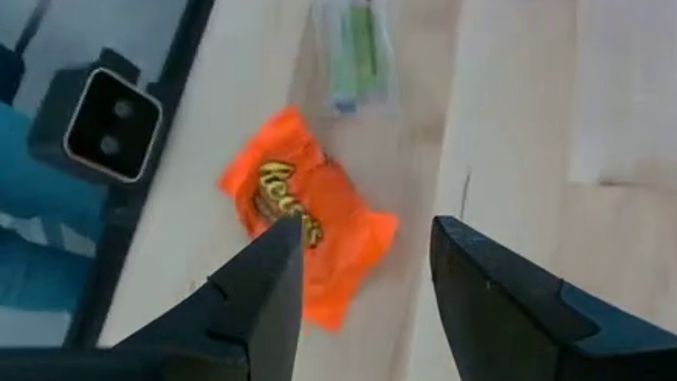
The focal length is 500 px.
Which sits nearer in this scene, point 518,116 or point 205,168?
point 518,116

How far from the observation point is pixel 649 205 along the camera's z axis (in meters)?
0.166

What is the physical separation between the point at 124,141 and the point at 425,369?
16.1 cm

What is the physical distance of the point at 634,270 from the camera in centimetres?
16.2

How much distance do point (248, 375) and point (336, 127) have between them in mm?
166

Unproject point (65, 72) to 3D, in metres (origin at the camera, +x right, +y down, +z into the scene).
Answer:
(-0.121, -0.052, 0.218)

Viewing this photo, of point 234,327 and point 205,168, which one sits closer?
point 234,327

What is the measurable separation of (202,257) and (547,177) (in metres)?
0.146

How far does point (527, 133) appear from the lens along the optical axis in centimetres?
18.9

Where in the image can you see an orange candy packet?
(310, 236)

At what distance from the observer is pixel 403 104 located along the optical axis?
212 mm

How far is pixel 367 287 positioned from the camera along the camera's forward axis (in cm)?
19.3

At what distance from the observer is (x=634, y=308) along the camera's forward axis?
15.9 cm

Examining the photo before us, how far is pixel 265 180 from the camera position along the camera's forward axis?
0.201 meters

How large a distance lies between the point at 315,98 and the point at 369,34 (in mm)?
38

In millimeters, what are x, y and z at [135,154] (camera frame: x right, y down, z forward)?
(-95, -17, 233)

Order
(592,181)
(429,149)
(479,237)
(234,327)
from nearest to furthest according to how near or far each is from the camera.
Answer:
(234,327), (479,237), (592,181), (429,149)

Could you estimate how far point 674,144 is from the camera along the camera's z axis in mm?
169
